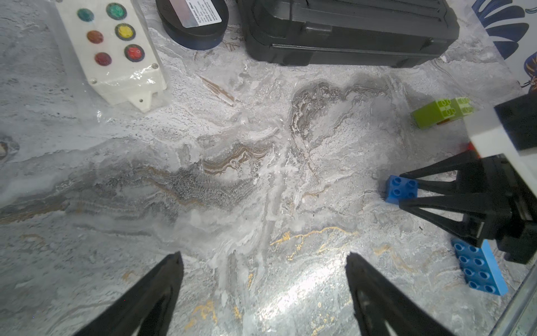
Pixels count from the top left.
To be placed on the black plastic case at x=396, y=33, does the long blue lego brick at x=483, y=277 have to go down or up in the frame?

up

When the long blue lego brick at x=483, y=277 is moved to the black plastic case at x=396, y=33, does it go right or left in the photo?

left

